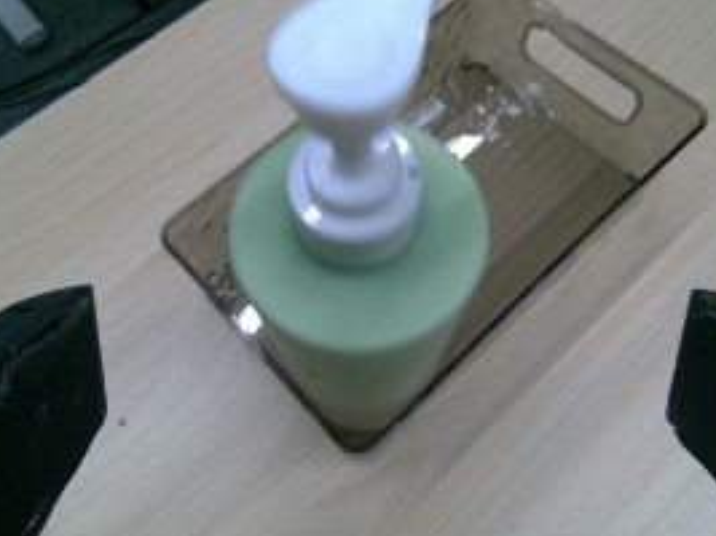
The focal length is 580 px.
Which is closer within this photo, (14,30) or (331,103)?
(331,103)

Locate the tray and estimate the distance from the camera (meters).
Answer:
[583,156], 0.396 meters

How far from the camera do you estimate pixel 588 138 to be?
1.294ft

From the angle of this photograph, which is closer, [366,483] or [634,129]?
[366,483]

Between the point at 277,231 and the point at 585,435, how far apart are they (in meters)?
0.246

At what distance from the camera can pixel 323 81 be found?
0.111 metres

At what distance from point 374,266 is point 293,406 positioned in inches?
7.88

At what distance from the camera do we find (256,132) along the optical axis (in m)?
0.410

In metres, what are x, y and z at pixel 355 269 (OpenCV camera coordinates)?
(-0.001, 0.000, 0.158)

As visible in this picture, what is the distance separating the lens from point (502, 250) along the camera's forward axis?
372 mm

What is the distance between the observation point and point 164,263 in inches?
14.64

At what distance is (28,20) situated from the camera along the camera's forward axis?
3.951 ft

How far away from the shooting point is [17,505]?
67mm

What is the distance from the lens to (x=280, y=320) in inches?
6.27

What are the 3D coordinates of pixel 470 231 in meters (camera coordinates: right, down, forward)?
(0.031, -0.010, 0.163)

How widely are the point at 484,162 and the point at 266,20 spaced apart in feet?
0.675

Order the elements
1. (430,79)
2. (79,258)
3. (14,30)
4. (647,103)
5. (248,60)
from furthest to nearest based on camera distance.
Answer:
(14,30) > (248,60) > (430,79) > (79,258) > (647,103)

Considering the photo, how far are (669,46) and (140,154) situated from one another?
1.282ft

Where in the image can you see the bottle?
(355, 277)
